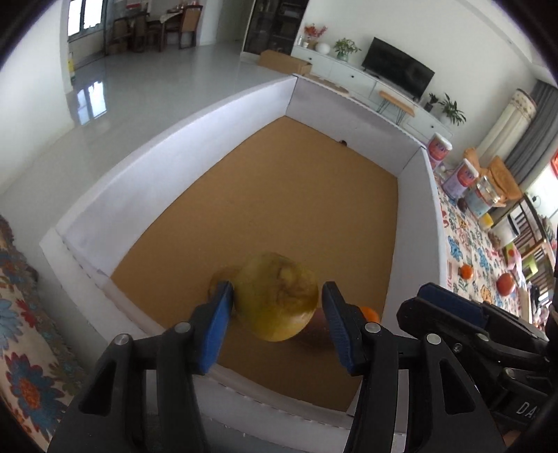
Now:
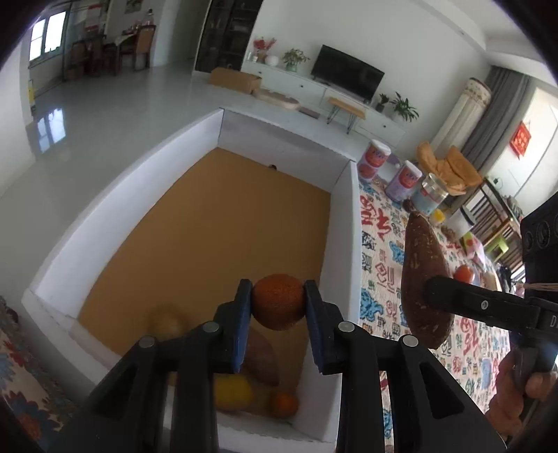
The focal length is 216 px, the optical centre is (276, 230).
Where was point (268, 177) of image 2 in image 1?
[338, 152]
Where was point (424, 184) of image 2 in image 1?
[478, 185]
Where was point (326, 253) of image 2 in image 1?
[399, 235]
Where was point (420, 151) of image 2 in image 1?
[466, 156]
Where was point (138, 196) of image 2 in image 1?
[208, 144]
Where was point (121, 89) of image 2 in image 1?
[167, 64]
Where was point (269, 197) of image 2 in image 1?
[342, 170]
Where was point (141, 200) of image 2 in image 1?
[210, 150]
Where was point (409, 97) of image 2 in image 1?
[458, 100]
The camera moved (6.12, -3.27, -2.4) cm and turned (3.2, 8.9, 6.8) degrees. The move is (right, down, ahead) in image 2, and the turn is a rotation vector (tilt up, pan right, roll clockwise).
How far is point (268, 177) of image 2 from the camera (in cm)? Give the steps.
Match in image 1: (338, 152)
Lens distortion: too large to triangulate
Estimated depth ~ 44.0 cm
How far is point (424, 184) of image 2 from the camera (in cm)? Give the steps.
Match in image 1: (478, 185)
Lens distortion: too large to triangulate
Estimated depth ~ 53.3 cm
